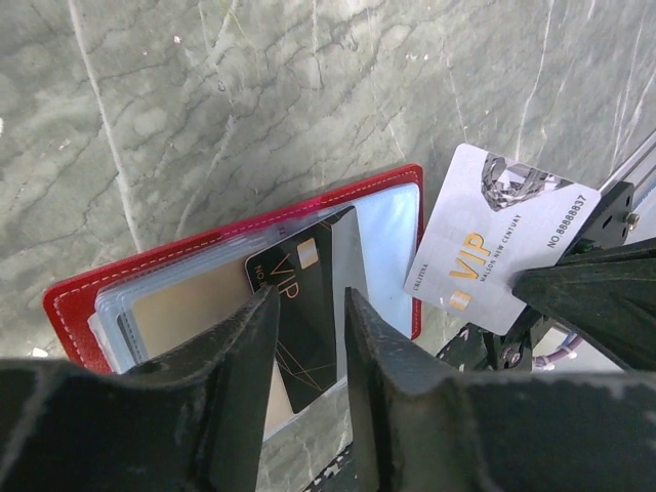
> Which side of the holder at (154, 272) are the gripper jaws on in the image, right or left?
a) left b) right
b) right
> which object is closer to the fingertips, the silver-white credit card at (492, 236) or the black credit card at (292, 256)? choose one please.
a) the silver-white credit card b) the black credit card
b) the black credit card
